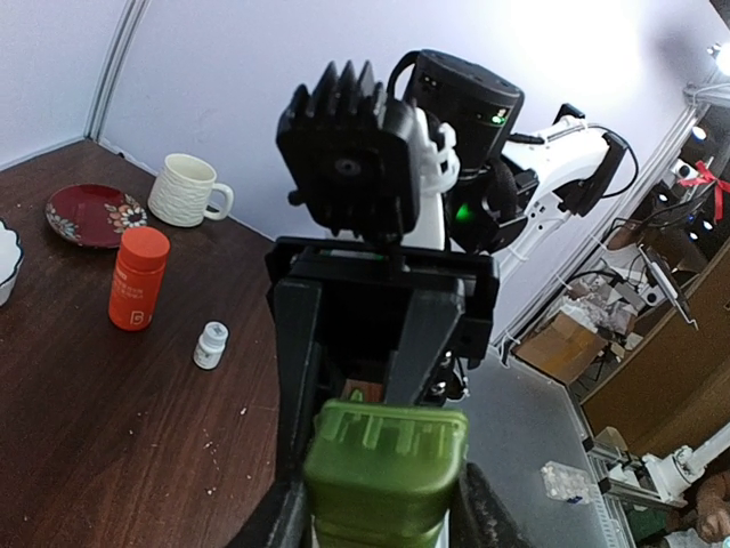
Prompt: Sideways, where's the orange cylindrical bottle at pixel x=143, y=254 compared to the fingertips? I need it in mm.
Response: 222 millimetres to the left or so.

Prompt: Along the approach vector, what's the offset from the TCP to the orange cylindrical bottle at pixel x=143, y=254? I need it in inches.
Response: Looks like 9.3 inches.

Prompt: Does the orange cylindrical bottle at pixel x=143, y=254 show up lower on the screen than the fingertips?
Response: No.

